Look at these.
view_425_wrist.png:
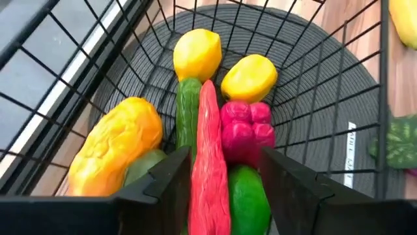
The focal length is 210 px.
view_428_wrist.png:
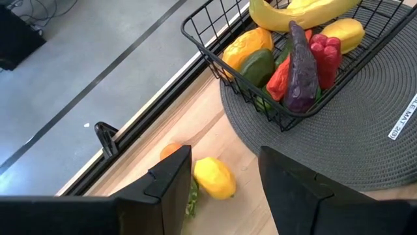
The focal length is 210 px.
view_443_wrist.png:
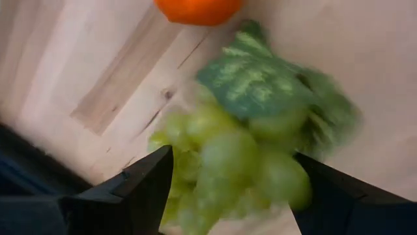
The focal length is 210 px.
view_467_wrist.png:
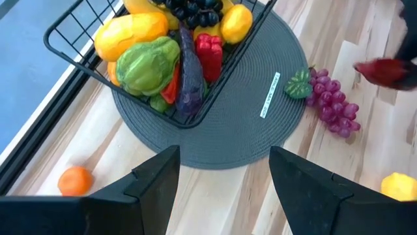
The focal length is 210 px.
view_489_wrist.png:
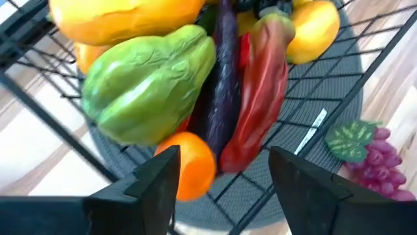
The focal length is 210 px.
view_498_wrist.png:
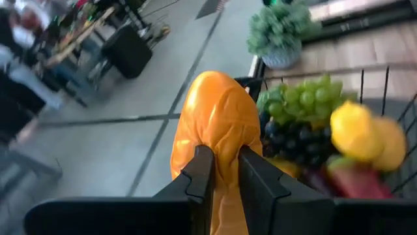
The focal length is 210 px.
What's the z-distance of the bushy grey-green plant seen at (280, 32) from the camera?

The distance from the camera to the bushy grey-green plant seen at (280, 32) is 0.435 m.

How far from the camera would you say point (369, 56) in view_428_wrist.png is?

Point (369, 56) in view_428_wrist.png has a depth from the camera of 0.245 m.

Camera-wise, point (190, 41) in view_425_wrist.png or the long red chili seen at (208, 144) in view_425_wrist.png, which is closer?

Comparing how far point (190, 41) in view_425_wrist.png and the long red chili seen at (208, 144) in view_425_wrist.png are from the camera, the nearer is the long red chili seen at (208, 144) in view_425_wrist.png.

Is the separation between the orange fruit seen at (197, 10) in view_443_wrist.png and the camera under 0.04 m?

Nope

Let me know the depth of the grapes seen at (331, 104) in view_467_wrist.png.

The grapes seen at (331, 104) in view_467_wrist.png is at a depth of 0.355 m.

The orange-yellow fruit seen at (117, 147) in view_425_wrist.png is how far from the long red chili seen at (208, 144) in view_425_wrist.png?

The distance from the long red chili seen at (208, 144) in view_425_wrist.png to the orange-yellow fruit seen at (117, 147) in view_425_wrist.png is 0.075 m.

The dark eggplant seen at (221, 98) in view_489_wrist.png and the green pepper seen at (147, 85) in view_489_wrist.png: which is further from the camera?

Seen from the camera, of the dark eggplant seen at (221, 98) in view_489_wrist.png and the green pepper seen at (147, 85) in view_489_wrist.png the further one is the dark eggplant.

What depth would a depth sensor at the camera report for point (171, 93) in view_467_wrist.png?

The z-distance from the camera to point (171, 93) in view_467_wrist.png is 0.308 m.

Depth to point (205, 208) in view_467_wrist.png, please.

Point (205, 208) in view_467_wrist.png sits 0.330 m from the camera.

